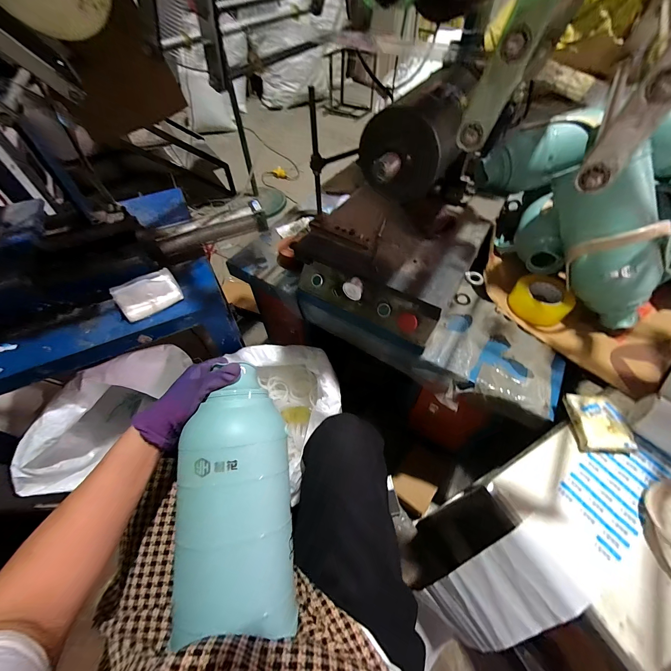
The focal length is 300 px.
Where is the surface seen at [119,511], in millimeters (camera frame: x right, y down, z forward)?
(-253, 206, 347)

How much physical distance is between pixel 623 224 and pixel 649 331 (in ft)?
0.956

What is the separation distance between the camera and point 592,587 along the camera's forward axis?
0.414 metres

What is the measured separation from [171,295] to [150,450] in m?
0.375

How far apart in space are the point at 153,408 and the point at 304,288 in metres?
0.451

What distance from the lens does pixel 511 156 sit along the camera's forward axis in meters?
0.730

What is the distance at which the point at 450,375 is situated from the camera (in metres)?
0.651

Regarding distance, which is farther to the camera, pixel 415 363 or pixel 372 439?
pixel 415 363

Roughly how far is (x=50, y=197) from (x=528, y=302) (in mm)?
2109

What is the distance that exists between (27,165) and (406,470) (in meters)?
2.258

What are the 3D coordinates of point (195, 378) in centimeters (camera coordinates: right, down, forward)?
(-19.5, 6.0, 41.1)

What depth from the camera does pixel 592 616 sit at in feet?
1.326

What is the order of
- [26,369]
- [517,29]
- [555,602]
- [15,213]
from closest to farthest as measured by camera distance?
[517,29] → [555,602] → [26,369] → [15,213]

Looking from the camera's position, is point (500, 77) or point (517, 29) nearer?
point (517, 29)

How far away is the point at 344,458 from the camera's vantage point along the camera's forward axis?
50.0cm

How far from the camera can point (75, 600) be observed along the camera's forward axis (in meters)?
0.315

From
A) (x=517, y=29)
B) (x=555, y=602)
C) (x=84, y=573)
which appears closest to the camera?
(x=517, y=29)

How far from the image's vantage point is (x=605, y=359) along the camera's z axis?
639mm

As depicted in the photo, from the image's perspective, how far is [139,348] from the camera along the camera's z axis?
0.713 m

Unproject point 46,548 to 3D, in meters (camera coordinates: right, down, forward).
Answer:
(-0.298, 0.220, 0.305)

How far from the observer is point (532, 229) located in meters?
0.758

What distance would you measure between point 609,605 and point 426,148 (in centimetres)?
69.3
